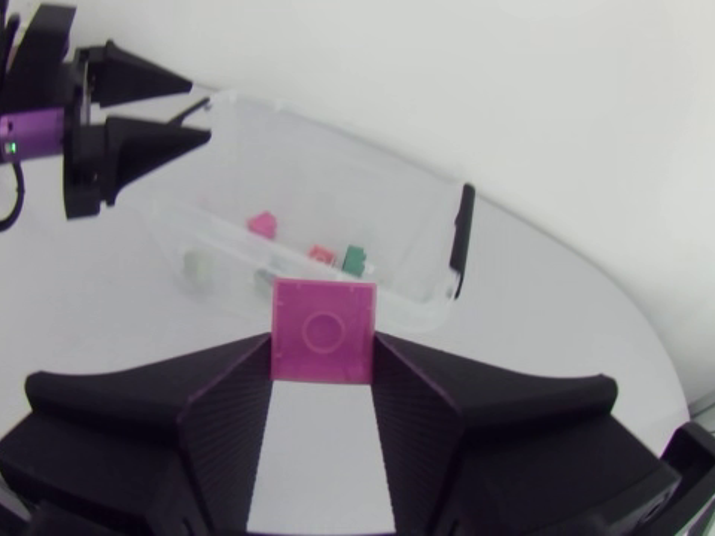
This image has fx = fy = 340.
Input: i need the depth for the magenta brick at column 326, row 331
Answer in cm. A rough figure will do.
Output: Roughly 9 centimetres
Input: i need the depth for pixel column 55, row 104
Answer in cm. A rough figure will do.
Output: Roughly 11 centimetres
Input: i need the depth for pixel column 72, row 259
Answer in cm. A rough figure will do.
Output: Roughly 34 centimetres
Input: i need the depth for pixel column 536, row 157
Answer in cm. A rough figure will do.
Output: Roughly 49 centimetres
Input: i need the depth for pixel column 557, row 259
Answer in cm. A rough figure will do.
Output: Roughly 53 centimetres
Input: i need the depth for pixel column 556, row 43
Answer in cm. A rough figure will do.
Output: Roughly 34 centimetres
